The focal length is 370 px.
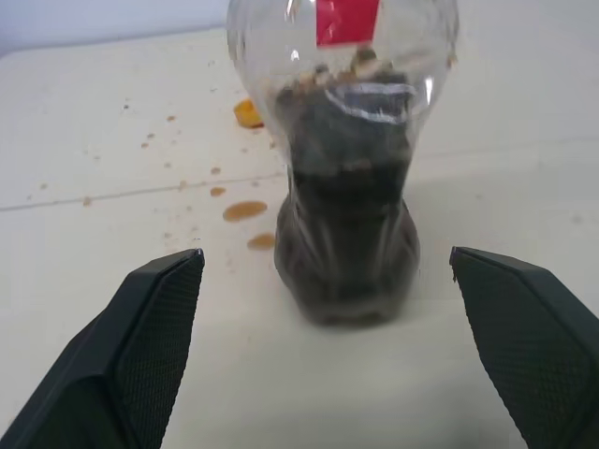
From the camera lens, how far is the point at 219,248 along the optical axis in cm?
19.5

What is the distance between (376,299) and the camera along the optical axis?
5.57 inches

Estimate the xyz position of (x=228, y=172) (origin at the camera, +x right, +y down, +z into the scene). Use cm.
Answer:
(-4.6, -3.5, 24.1)

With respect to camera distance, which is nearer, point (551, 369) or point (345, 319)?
point (551, 369)

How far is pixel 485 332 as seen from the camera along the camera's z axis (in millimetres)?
85

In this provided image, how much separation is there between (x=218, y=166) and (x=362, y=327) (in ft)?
0.495

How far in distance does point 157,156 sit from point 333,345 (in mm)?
191

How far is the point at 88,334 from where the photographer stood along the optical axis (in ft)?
0.206

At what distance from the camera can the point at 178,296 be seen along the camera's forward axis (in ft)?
0.271

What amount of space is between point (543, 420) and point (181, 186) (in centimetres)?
21.4

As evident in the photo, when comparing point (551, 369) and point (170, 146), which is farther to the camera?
point (170, 146)

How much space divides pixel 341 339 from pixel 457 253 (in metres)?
0.063

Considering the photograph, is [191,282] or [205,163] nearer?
[191,282]

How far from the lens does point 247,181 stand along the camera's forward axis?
23.2 cm

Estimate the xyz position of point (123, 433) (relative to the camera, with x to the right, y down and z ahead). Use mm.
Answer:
(-30, 36, 62)

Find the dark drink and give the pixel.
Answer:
[346,243]

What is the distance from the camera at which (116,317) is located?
0.215ft

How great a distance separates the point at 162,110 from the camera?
32.2cm
